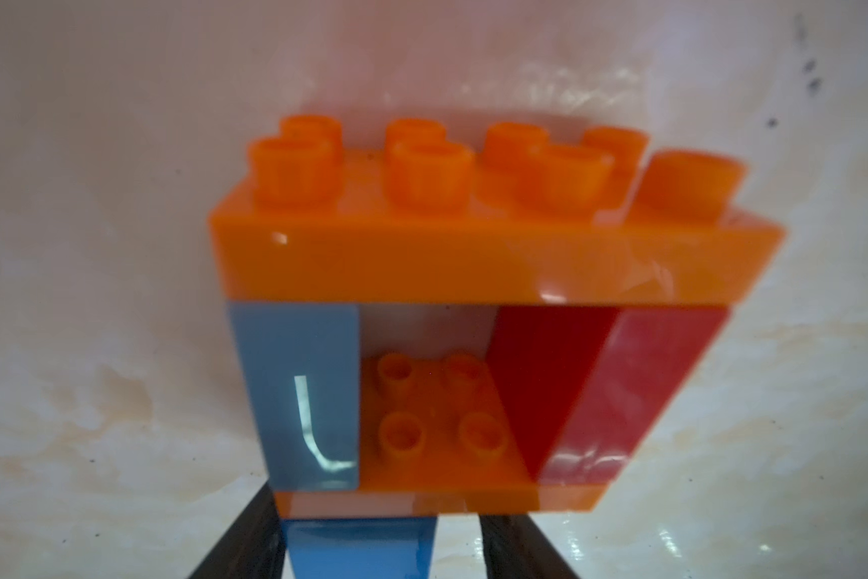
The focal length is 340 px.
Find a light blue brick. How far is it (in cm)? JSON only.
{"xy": [355, 560], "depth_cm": 8.6}
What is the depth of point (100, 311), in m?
0.078
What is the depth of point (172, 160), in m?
0.062
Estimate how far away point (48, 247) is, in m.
0.070
